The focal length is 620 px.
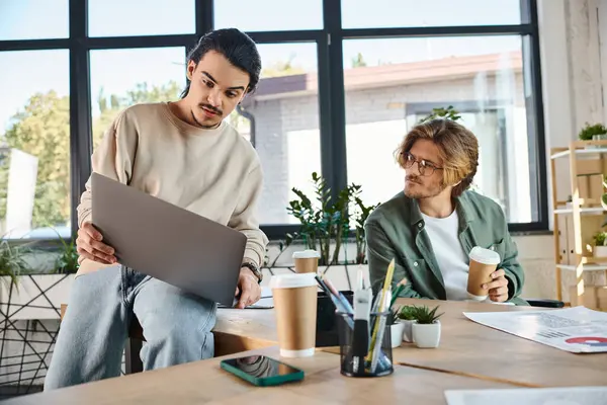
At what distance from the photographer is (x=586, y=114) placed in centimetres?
437

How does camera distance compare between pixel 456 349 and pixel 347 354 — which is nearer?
pixel 347 354

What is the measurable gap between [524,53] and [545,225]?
4.21ft

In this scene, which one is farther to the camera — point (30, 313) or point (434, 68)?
point (434, 68)

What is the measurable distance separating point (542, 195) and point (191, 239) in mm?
3695

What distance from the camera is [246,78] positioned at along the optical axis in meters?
1.86

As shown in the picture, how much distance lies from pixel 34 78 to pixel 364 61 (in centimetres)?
236

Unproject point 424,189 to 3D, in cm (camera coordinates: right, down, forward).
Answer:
(42, -4, 211)

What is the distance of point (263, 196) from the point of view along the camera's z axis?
4.41 metres

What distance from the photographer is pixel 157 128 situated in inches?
70.7

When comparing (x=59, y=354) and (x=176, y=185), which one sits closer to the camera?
(x=59, y=354)

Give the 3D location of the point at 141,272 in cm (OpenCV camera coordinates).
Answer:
(-39, 17, 149)

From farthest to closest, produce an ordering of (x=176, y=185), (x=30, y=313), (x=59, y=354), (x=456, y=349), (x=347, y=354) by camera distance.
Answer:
(x=30, y=313) → (x=176, y=185) → (x=59, y=354) → (x=456, y=349) → (x=347, y=354)

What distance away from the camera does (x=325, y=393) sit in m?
0.78

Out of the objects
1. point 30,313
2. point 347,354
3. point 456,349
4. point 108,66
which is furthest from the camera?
point 108,66

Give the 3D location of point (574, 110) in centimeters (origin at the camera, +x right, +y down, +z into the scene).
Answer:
(192, -65, 437)

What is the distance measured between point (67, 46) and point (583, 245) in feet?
12.4

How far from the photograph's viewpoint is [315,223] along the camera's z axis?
12.9 feet

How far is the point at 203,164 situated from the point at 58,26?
316cm

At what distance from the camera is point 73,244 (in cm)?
404

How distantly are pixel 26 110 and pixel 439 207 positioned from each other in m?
3.31

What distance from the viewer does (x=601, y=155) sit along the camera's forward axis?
13.8ft

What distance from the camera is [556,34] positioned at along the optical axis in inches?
174
